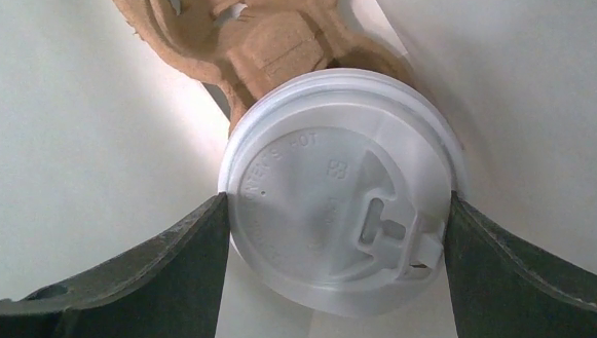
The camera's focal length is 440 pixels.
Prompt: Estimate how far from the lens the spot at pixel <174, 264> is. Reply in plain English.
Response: The spot at pixel <174, 264> has a depth from the camera of 97 millimeters.

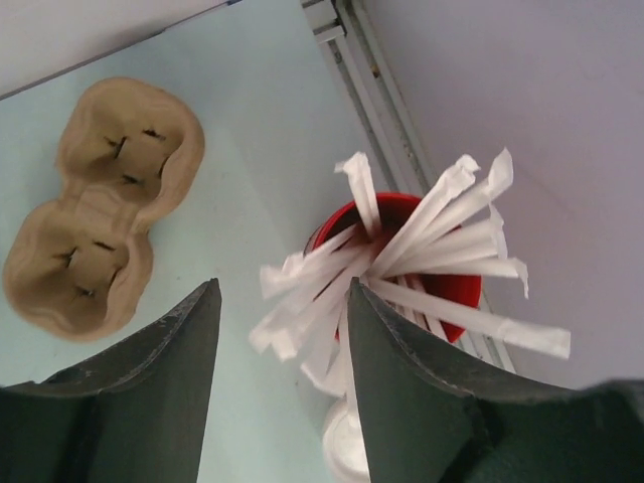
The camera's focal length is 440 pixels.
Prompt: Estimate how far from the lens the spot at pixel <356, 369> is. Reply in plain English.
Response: The spot at pixel <356, 369> has a depth from the camera of 133 millimeters.

